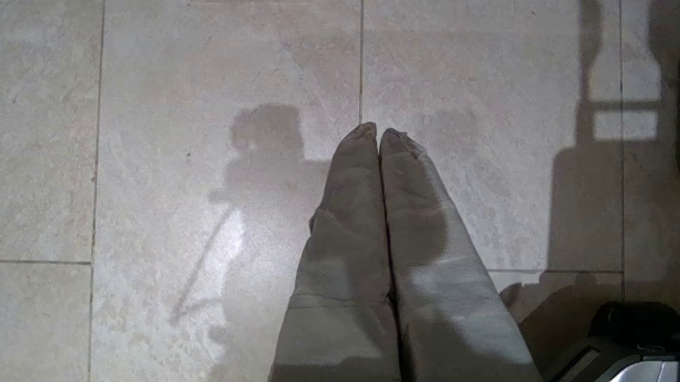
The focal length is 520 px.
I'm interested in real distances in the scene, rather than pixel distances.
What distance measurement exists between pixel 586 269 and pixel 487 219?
0.142 metres

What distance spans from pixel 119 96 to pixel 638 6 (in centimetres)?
69.0

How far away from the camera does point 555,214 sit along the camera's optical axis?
2.242ft

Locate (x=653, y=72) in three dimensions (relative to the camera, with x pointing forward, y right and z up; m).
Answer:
(0.686, 0.405, 0.154)

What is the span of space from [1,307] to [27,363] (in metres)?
0.083

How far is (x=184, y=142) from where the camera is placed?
0.686 metres

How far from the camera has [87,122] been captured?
0.684 metres

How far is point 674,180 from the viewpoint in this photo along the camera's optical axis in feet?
2.242

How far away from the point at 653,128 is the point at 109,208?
714mm

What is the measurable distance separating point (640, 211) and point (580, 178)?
86mm

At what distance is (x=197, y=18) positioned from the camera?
2.262 ft

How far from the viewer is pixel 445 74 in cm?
68.5

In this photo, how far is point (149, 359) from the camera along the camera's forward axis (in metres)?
0.685

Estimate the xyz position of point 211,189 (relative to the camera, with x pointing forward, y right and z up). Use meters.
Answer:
(0.686, -0.169, 0.003)

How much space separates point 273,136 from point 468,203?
26.7 centimetres

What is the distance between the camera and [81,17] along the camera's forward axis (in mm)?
686

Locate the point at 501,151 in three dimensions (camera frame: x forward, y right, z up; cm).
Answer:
(68.4, 20.7, 5.2)

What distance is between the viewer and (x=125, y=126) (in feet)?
2.247
